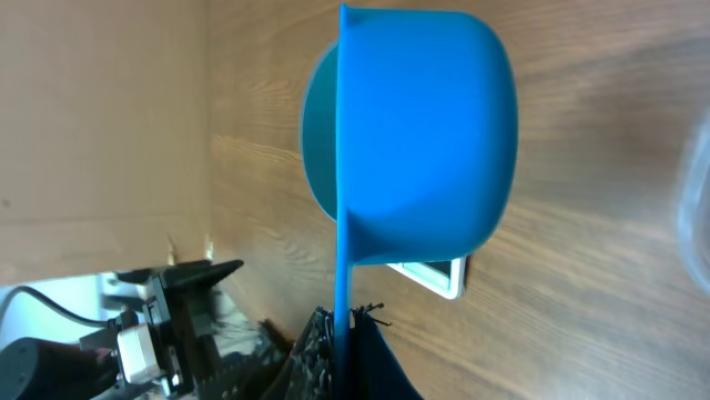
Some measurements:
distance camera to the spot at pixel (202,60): 977 mm
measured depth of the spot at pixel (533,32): 287 mm
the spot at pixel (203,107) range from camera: 1006 mm
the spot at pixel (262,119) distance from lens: 731 mm
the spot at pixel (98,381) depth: 335 mm
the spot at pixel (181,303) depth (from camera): 368 mm
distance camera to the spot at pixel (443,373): 381 mm
